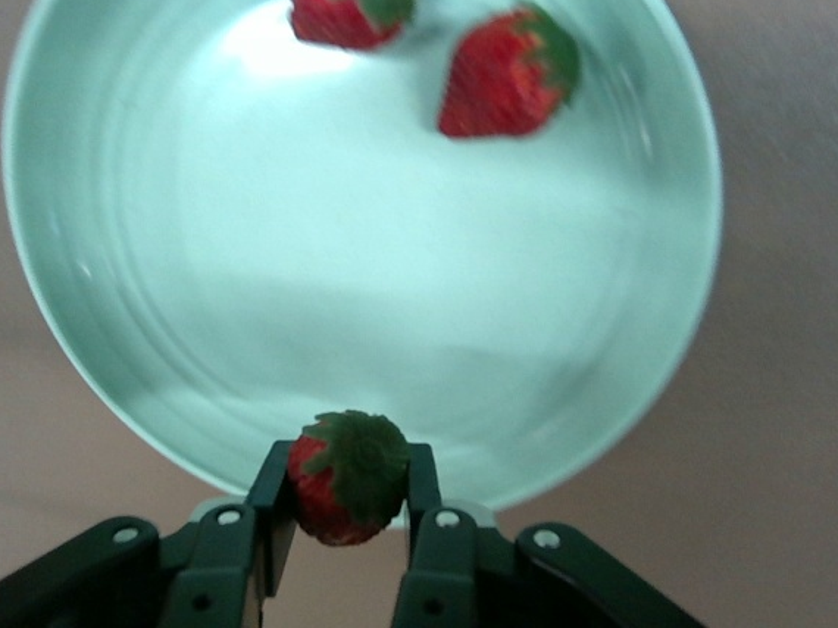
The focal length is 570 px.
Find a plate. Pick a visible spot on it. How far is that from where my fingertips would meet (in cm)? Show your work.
Where the fingertips would meet: at (351, 496), depth ≈ 16.4 cm
Plate: at (353, 261), depth ≈ 18.0 cm
Forward = object depth − fingertip depth = 18.0 − 16.4 = 1.6 cm
Right of the fingertips ≈ 0.0 cm
Down from the fingertips ≈ -6.9 cm
Distance = √(forward² + right² + down²) = √(1.6² + 0.0² + (-6.9)²) = 7.1 cm
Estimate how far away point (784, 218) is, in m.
0.164
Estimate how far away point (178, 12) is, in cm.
15.2
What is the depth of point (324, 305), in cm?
18.7
